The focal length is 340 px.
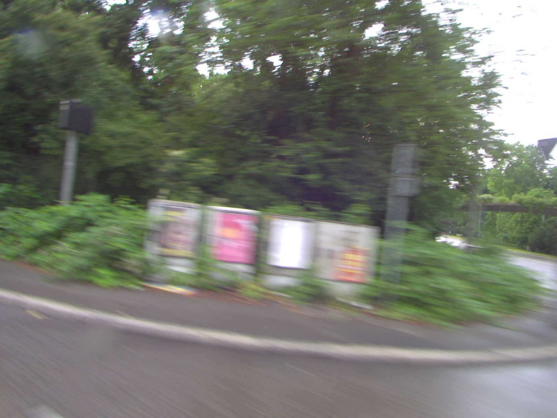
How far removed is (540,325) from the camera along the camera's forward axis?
6.78m

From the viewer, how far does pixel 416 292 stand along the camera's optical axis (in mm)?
6551

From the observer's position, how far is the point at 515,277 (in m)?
8.58

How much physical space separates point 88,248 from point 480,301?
7.83m

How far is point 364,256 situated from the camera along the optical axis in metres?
6.56

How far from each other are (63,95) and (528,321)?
13.3m

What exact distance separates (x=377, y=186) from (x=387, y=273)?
6477 mm

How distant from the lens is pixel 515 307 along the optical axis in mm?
7851

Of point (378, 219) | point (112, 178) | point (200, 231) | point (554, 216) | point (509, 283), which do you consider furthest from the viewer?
point (554, 216)

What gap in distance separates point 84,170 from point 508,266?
10971 mm

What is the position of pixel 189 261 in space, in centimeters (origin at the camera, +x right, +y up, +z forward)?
(-158, -91, 620)

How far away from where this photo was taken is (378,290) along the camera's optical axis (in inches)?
252

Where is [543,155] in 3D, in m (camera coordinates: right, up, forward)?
(5.91, 1.16, 7.41)

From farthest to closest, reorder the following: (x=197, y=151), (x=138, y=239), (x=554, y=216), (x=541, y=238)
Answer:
(x=541, y=238) → (x=554, y=216) → (x=197, y=151) → (x=138, y=239)

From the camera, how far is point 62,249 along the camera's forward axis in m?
6.50

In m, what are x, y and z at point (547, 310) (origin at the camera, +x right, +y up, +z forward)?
(7.33, -2.66, 8.94)

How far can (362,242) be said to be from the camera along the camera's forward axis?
6.54 metres

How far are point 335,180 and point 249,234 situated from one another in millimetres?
3882

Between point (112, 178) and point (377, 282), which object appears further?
point (112, 178)

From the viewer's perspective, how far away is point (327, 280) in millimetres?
6489

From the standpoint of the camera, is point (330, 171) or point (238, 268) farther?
point (330, 171)

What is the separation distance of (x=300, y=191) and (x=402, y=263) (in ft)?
16.8

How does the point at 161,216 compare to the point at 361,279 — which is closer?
the point at 161,216
